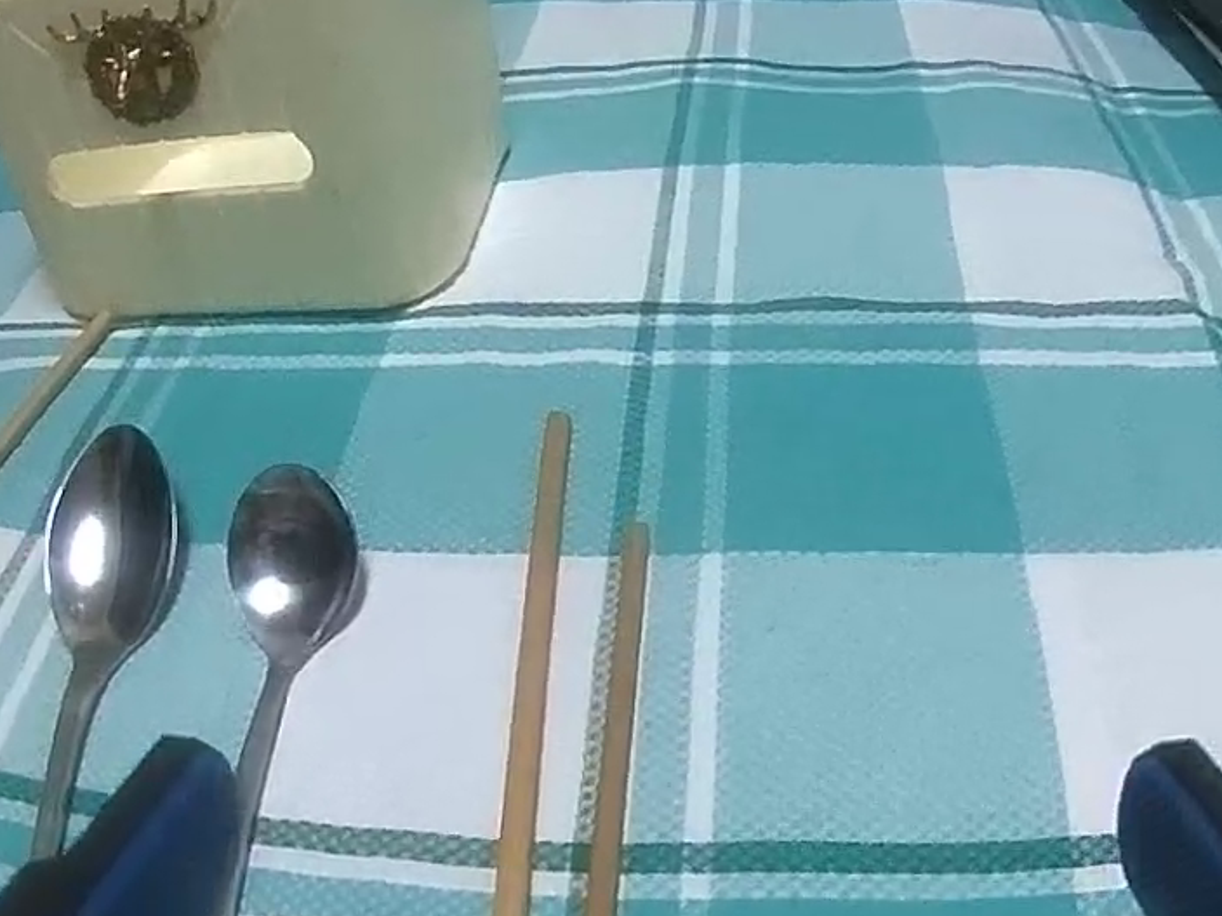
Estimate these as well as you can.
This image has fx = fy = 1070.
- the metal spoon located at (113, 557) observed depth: 0.24 m
